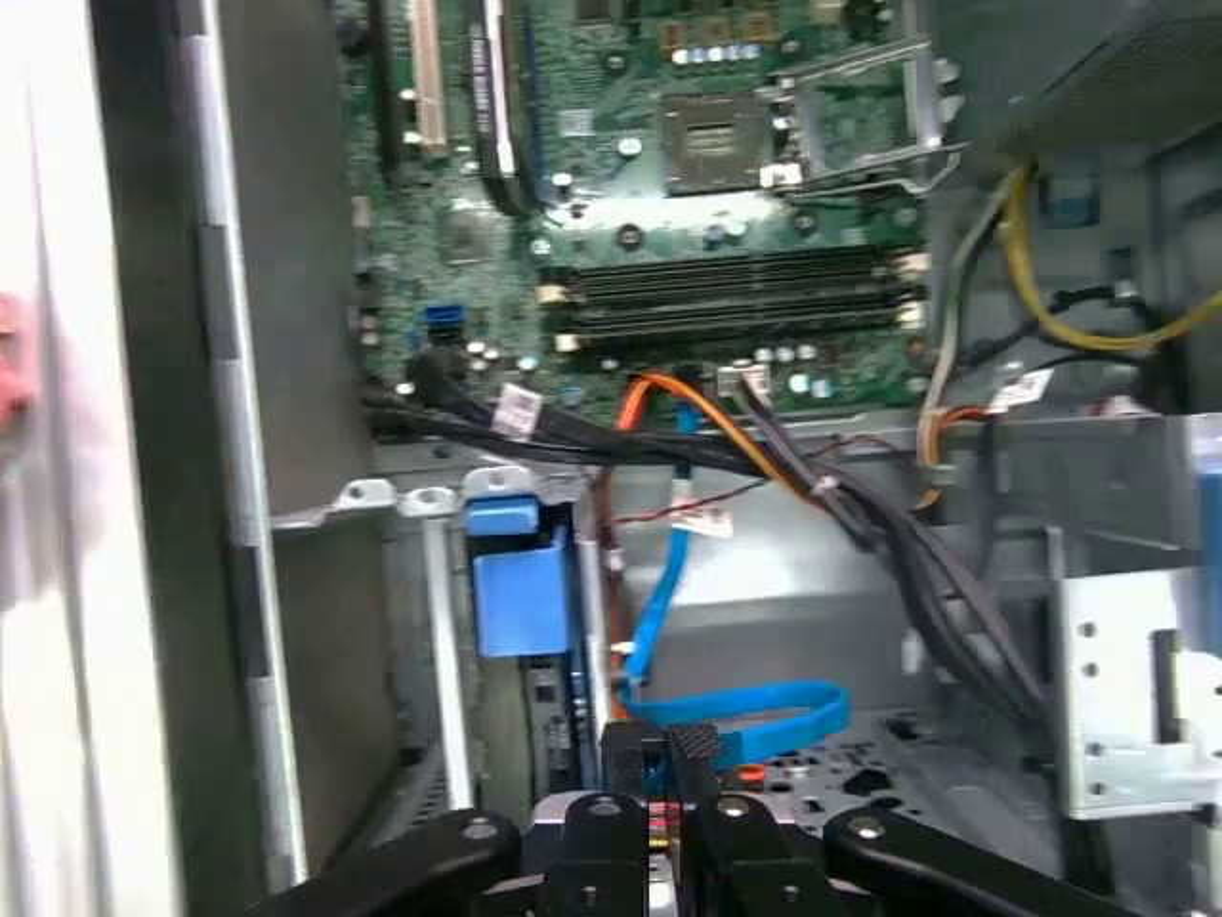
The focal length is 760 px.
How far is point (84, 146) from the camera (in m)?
0.35
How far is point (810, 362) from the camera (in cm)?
32.7
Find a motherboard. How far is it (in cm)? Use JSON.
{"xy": [608, 190], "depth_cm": 33.0}
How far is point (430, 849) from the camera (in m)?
0.10
